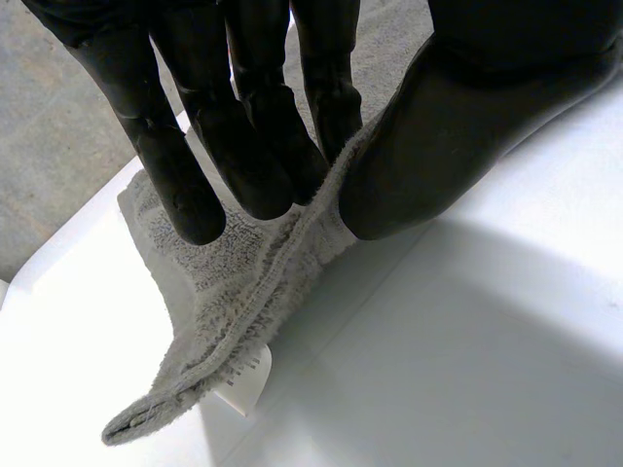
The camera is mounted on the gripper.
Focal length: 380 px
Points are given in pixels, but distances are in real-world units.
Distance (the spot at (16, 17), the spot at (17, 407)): 46 cm
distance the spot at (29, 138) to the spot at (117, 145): 11 cm
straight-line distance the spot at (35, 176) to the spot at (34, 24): 19 cm
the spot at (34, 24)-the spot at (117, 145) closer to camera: the spot at (34, 24)
